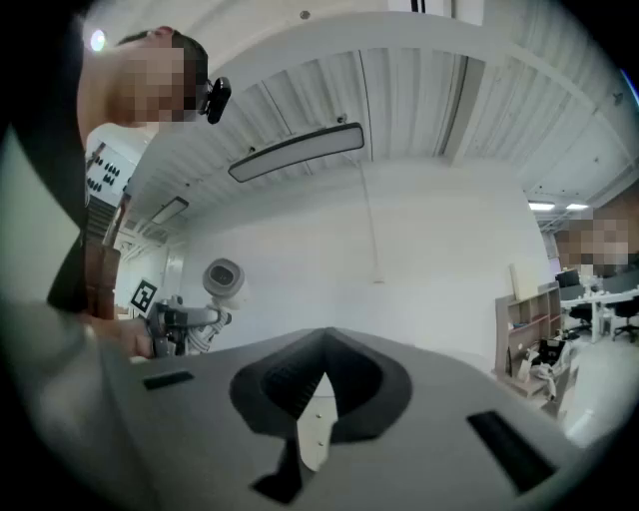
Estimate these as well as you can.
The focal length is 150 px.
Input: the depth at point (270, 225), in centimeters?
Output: 167.7 centimeters
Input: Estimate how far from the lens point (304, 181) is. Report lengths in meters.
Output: 1.729 meters
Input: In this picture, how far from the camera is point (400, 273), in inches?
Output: 44.6 inches
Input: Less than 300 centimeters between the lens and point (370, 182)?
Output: yes
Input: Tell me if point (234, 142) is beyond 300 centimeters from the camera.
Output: no
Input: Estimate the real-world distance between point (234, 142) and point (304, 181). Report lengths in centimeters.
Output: 90.3 centimeters
